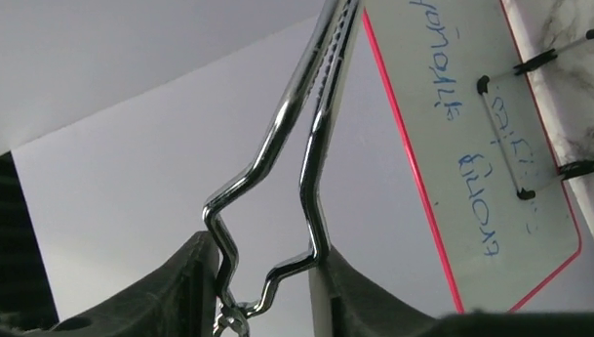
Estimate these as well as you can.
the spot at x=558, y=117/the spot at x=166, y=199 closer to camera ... The spot at x=558, y=117
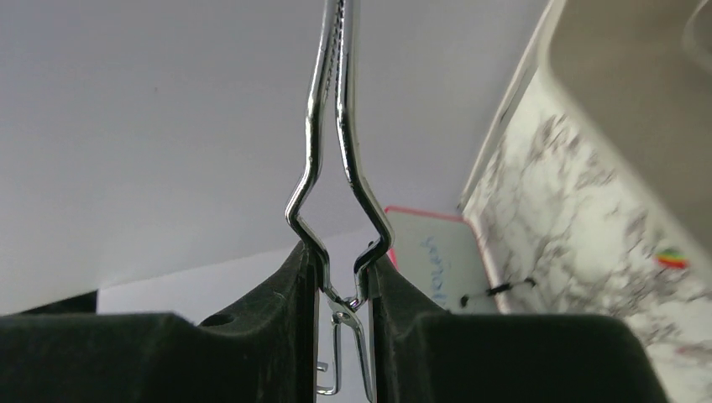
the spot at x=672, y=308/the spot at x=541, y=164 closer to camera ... The spot at x=672, y=308
